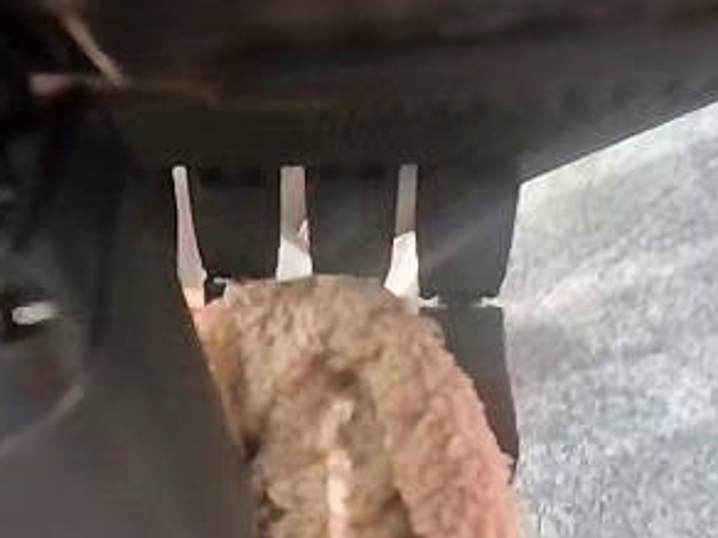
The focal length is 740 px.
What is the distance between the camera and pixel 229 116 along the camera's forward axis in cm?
7.1

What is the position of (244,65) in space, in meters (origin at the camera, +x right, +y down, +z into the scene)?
(-0.009, -0.015, 0.058)

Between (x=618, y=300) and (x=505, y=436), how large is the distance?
492 mm

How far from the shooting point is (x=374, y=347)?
8.6 cm

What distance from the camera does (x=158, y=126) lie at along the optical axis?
0.071 metres

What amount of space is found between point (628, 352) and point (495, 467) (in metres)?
0.490

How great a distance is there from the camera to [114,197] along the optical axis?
0.063 meters

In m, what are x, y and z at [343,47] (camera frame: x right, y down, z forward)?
(-0.001, -0.016, 0.057)

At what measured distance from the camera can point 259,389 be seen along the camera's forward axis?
0.086 meters

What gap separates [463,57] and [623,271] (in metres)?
0.550

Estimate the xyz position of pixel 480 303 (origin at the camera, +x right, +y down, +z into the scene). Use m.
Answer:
(0.017, 0.005, 0.108)

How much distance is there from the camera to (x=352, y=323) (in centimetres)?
8.8

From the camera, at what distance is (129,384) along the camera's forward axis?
63mm

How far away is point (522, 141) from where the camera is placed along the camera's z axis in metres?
0.076

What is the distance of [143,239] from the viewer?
0.217ft
